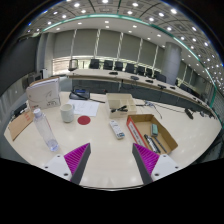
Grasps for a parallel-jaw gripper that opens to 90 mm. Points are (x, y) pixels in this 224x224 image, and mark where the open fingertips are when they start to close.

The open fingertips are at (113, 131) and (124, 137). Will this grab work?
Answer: No

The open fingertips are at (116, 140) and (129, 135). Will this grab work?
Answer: No

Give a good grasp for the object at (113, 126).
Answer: [[110, 134], [123, 131]]

